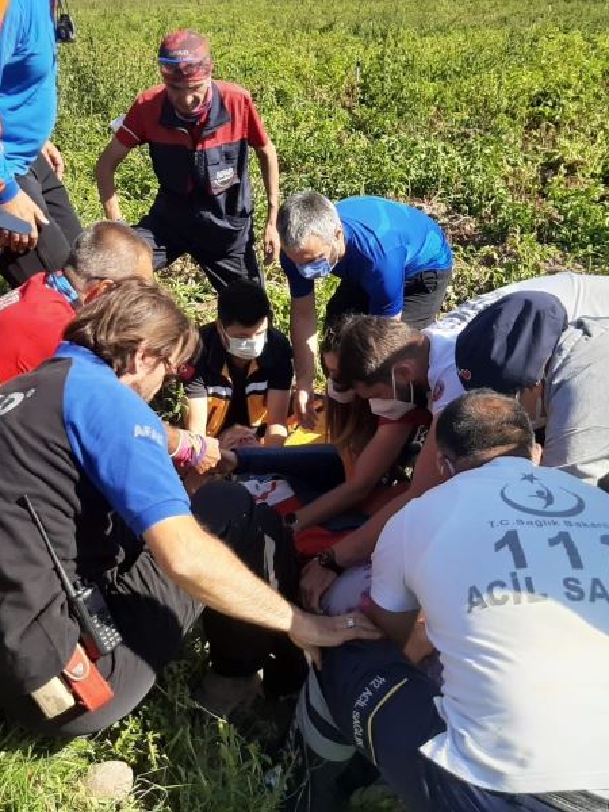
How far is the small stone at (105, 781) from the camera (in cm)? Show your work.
Edge pixels: (82, 781), (134, 781)
Physical size ≈ 15.7 cm
Apparent size = 134 − 82 = 52 px
Focal length ≈ 810 px
Depth = focal length × physical size / apparent size = 810 × 15.7 / 52 = 244.6 cm
